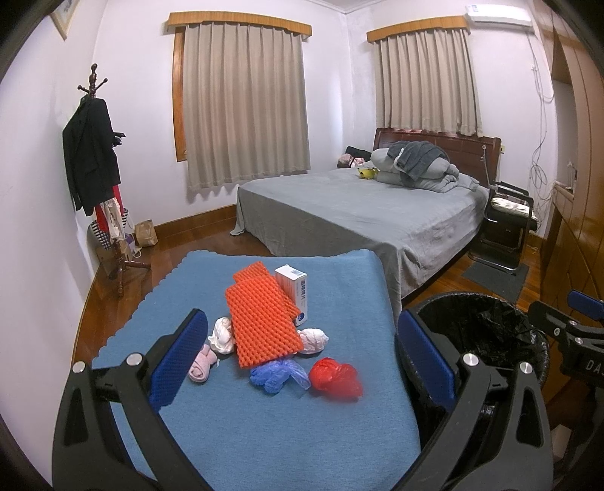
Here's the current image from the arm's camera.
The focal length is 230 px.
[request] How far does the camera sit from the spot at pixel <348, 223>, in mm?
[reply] Maybe 1107 mm.
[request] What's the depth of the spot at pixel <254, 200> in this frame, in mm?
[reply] Roughly 1909 mm from the viewpoint.
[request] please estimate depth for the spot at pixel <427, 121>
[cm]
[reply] Estimated at 222.9 cm.
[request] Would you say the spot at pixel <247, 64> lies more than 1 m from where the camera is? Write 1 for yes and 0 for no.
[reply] 1
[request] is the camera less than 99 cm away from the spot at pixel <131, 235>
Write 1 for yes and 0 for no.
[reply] 0
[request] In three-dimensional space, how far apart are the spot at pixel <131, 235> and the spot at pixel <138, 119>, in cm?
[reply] That's roughly 122.0 cm.
